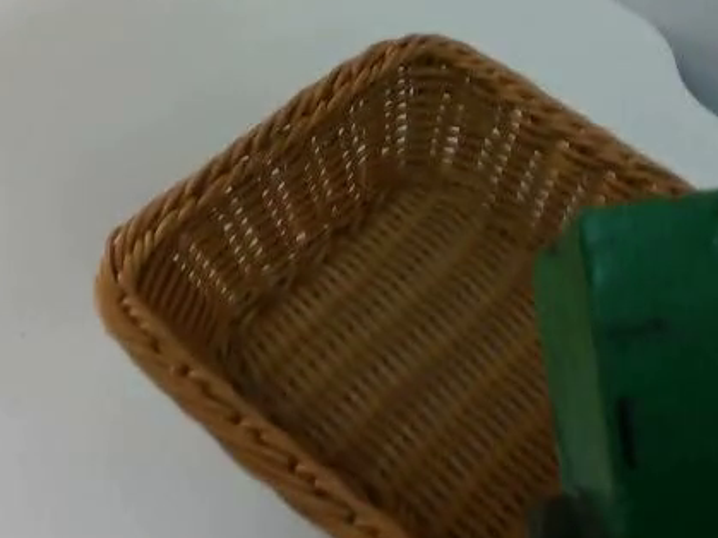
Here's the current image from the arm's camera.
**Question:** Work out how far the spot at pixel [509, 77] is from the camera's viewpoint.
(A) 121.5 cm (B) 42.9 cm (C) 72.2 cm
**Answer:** B

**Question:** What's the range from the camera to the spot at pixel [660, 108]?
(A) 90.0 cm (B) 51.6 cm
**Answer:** B

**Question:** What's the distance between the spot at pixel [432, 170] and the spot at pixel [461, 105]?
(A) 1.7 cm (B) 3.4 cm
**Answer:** B

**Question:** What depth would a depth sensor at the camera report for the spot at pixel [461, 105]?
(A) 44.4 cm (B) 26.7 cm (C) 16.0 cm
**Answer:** A

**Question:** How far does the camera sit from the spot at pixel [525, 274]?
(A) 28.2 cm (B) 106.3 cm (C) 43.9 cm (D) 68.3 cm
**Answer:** C

